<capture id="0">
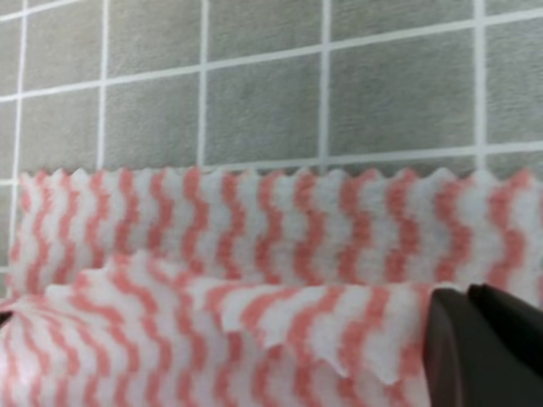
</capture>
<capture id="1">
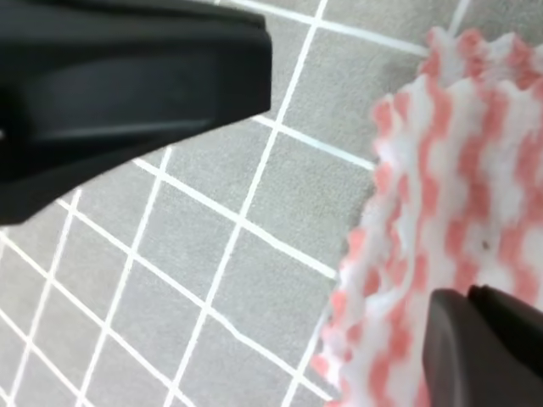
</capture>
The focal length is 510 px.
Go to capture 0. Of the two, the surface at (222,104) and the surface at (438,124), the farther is the surface at (222,104).
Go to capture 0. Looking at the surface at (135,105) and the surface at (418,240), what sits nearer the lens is the surface at (418,240).
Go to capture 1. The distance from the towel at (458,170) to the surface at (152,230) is 12.8 cm.
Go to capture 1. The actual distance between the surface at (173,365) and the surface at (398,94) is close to 13.8 cm.
